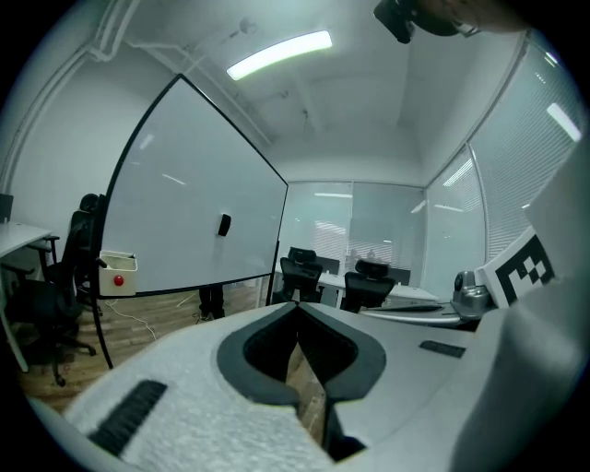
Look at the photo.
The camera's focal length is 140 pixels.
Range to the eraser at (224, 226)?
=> About 66.2 centimetres.
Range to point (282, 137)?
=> About 268.1 centimetres.
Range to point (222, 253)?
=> About 68.4 centimetres.
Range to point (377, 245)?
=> About 187.5 centimetres.
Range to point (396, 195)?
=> About 183.9 centimetres.
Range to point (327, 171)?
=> About 225.2 centimetres.
